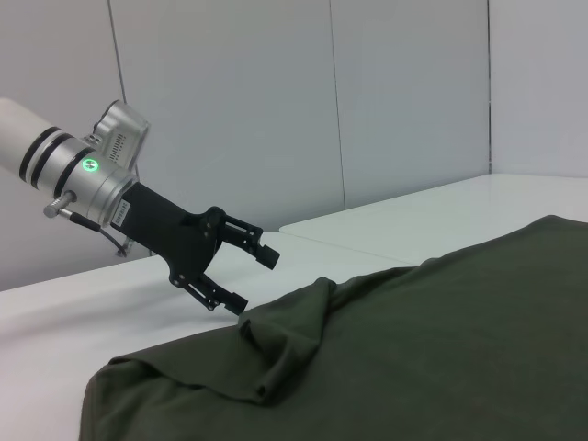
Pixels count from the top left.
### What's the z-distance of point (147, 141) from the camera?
872mm

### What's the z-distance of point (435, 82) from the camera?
1151mm

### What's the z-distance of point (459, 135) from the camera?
1207mm

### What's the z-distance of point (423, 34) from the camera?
1116mm

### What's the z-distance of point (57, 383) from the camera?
466mm

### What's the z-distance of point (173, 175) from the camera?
903mm

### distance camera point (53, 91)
797mm

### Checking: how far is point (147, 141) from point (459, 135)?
676mm

